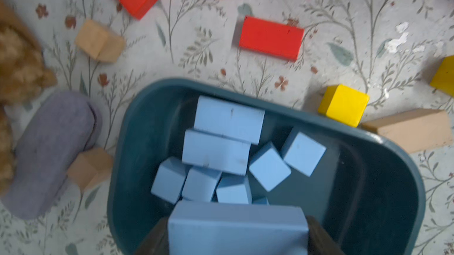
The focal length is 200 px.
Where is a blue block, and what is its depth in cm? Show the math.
Position in the image: (239, 244)
Endpoints: (168, 240), (307, 247)
Size in the image = √((307 - 168)² + (247 - 240)²) = 139 px
Actual size ≈ 5.5 cm
Distance = focal length · actual size / size in the image = 200 · 5.5 / 139 = 7.9 cm
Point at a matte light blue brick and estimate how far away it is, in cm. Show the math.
Position in the image: (269, 168)
Endpoints: (255, 178), (280, 157)
Size in the image = √((280 - 255)² + (178 - 157)²) = 33 px
Actual size ≈ 3.1 cm
Distance = focal length · actual size / size in the image = 200 · 3.1 / 33 = 18.8 cm
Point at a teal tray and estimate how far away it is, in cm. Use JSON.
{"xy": [363, 193], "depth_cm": 20.3}
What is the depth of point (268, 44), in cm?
19.4
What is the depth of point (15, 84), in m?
0.18
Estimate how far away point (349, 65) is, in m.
0.19
